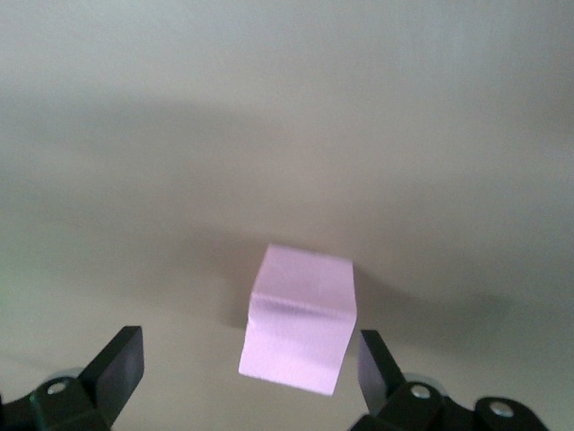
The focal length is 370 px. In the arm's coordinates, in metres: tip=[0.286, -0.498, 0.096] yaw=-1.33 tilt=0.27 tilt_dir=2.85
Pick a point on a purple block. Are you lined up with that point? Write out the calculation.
Purple block: at (302, 310)
Spot straight below the gripper: (266, 295)
Error right in the picture ~ 0.020 m
Error up in the picture ~ -0.006 m
Picture right, in the arm's axes = (cos(yaw), sin(yaw)) = (cos(-1.33), sin(-1.33)) = (0.238, -0.971)
Picture up, in the arm's axes = (-sin(yaw), cos(yaw)) = (0.971, 0.238)
Move = error right * picture right + error up * picture up = 0.020 * (0.238, -0.971) + (-0.006) * (0.971, 0.238) = (-0.001, -0.021) m
New position = tip + move = (0.286, -0.498) + (-0.001, -0.021) = (0.285, -0.519) m
Length of the move = sqrt((-0.001)**2 + (-0.021)**2) = 0.021 m
Lined up (within 0.02 m)? 0.021 >= 0.02, so no
